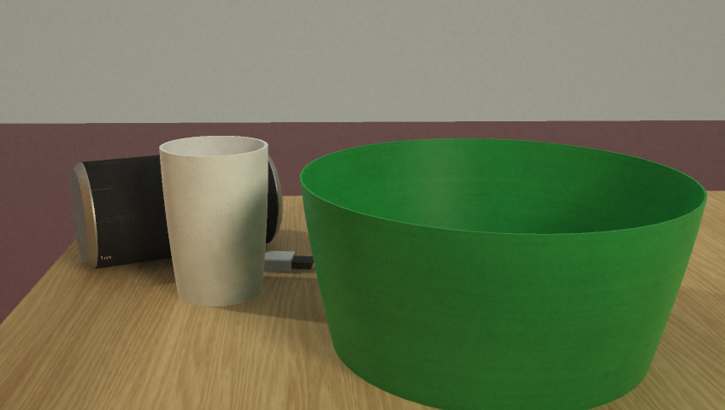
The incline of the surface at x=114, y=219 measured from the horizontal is 81°.
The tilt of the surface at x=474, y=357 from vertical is 11°.
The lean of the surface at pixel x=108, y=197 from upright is 32°.
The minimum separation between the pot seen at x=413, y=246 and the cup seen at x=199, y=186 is 3.4 centimetres.
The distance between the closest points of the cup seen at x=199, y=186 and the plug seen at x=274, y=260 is 1.2 centimetres.
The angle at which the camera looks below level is 16°.
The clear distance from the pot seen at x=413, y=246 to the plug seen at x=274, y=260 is 4.8 centimetres.
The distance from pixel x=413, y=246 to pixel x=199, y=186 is 15.2 centimetres.
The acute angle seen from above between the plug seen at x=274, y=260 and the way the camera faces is 85°.
